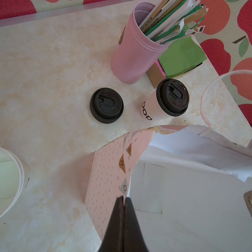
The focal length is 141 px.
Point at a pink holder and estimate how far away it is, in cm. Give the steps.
Pixel: (134, 52)
Edges: (122, 36), (162, 53)
Span in the image = sqrt((162 - 122)**2 + (53 - 36)**2) = 43 px
Physical span ~ 10.1 cm
Depth = focal length * physical span / span in the image = 141 * 10.1 / 43 = 33.1 cm
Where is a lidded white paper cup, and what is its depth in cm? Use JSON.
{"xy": [164, 102], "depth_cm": 32.3}
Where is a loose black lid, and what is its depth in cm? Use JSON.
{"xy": [107, 105], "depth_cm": 35.9}
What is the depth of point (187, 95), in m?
0.341
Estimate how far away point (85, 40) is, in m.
0.412
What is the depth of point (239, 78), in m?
0.643
